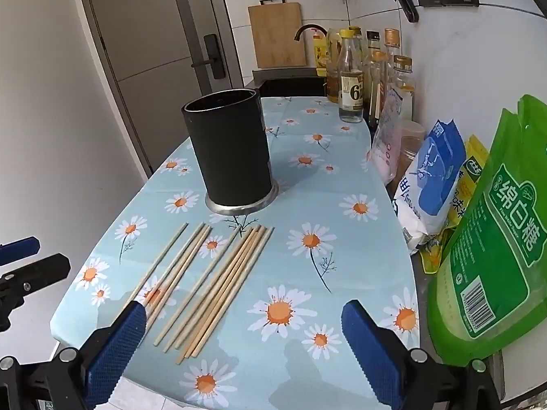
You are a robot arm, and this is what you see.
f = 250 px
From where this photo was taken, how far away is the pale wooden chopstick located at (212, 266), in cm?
31.1 centimetres
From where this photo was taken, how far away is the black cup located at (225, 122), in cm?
27.9 centimetres
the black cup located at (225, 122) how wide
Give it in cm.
9.8 centimetres
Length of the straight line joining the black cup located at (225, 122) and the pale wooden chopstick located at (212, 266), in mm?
178 millimetres
